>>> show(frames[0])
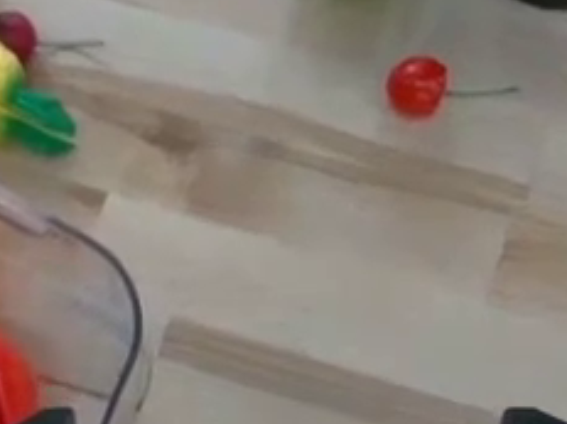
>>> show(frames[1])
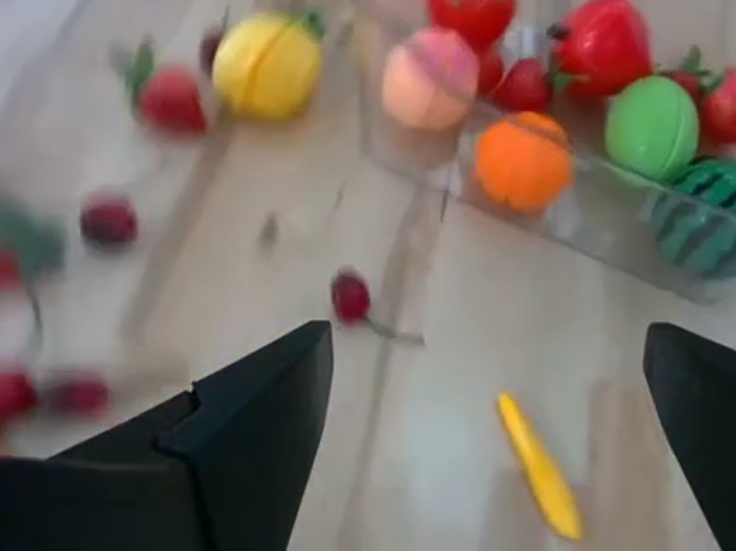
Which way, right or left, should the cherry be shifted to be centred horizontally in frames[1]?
right

